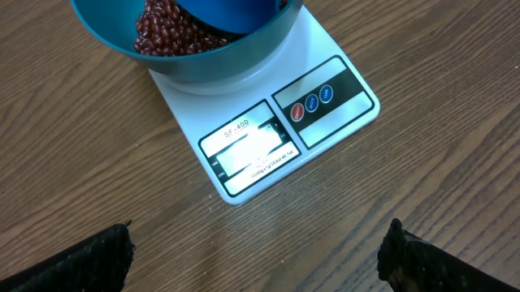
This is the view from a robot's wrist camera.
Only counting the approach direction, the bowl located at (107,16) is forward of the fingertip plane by 6 inches.
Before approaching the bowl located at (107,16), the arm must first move 4 inches to the left and 3 inches up.
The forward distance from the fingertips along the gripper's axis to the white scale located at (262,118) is 5 inches.
